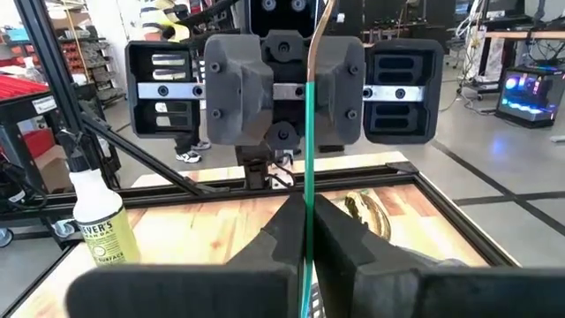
Q: Point [157, 122] or point [233, 55]: which one is farther away from the camera?
A: point [157, 122]
B: point [233, 55]
A: A
Q: Say the depth of point [17, 303].
A: 0.44 metres
B: 0.26 metres
A: A
Q: Distance of point [523, 253] from the lens?
A: 1.37 metres
B: 2.34 metres
A: A
Q: Point [79, 216] or point [335, 277]: which one is farther away from the camera?
A: point [335, 277]
B: point [79, 216]
A: B
